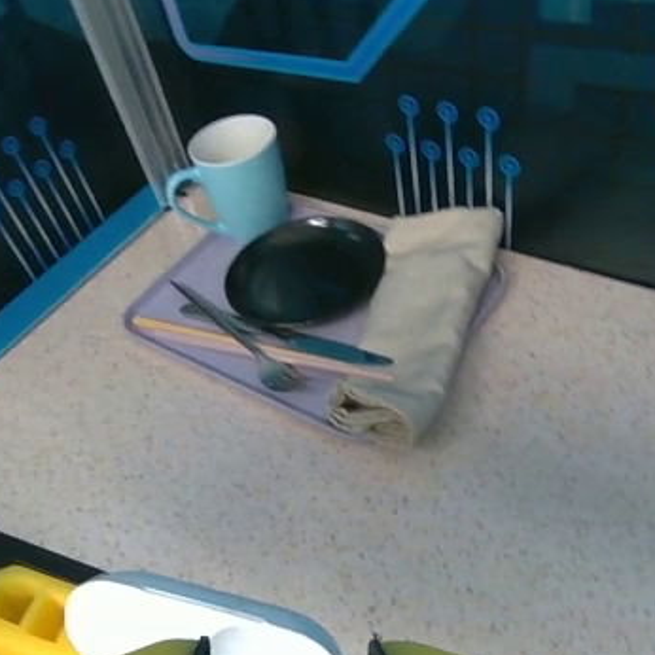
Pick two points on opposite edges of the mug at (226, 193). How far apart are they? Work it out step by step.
True span ≈ 11.0 cm
Edges: (214, 121), (234, 236)
Apparent span = √((234 - 214)² + (236 - 121)²) = 117 px
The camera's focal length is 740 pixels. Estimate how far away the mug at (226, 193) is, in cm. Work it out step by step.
Depth = focal length × true span / apparent span = 740 × 11.0 / 117 = 69.6 cm
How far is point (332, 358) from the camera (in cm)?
61.0
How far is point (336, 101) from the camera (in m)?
0.68
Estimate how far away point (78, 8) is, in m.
0.74
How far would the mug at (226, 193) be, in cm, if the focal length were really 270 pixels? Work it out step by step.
Depth = focal length × true span / apparent span = 270 × 11.0 / 117 = 25.4 cm
